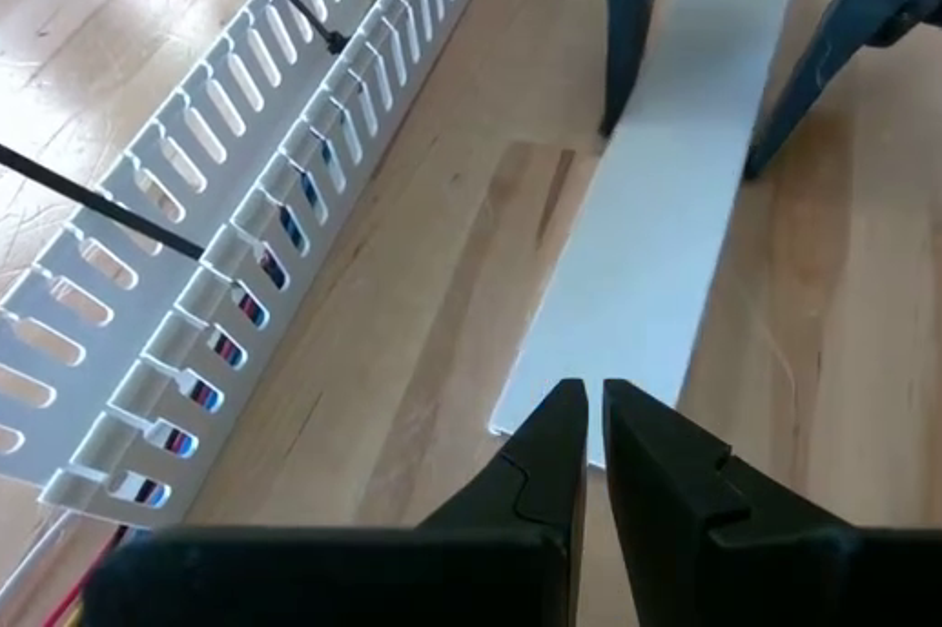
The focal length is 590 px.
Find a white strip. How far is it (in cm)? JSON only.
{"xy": [616, 319], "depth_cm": 20.1}
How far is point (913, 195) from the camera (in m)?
0.226
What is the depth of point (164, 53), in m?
0.271
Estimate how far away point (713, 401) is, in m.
0.188
